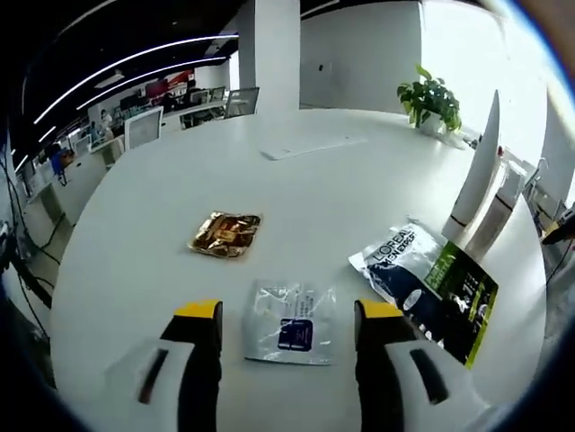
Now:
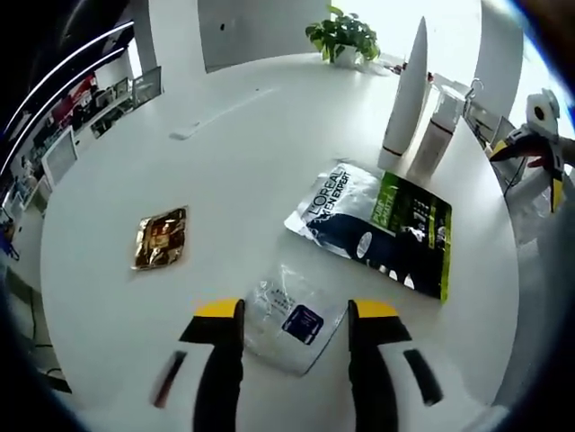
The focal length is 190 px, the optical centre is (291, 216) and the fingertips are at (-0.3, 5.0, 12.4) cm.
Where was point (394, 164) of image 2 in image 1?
[457, 234]
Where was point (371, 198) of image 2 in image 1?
[430, 261]
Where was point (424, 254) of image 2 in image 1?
[462, 324]
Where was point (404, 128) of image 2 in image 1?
[472, 200]
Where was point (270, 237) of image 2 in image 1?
[332, 267]
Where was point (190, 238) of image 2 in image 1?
[256, 243]
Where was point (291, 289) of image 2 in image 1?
[325, 307]
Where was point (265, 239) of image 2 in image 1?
[326, 267]
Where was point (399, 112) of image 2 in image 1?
[469, 184]
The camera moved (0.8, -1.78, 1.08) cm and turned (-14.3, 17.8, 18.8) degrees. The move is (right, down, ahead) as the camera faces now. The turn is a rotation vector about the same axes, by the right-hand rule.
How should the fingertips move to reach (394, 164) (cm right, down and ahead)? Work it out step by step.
Same point in image 1: (457, 234)
Lens distortion: too large to triangulate
Estimated depth ≈ 18.3 cm
Right of the camera ≈ 11.5 cm
Down from the camera ≈ -5.8 cm
From the fingertips = (right, down, depth) − fingertips = (11.5, -5.8, 18.3) − (-0.3, 5.0, 12.4) = (11.8, -10.8, 5.9) cm
Between the fingers? no
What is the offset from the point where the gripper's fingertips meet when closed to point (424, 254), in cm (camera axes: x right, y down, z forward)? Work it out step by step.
Same point in image 1: (462, 324)
Lens distortion: too large to triangulate
Estimated depth ≈ 13.6 cm
Right of the camera ≈ 11.9 cm
Down from the camera ≈ 3.4 cm
From the fingertips = (right, down, depth) − fingertips = (11.9, 3.4, 13.6) − (-0.3, 5.0, 12.4) = (12.2, -1.6, 1.2) cm
Between the fingers? no
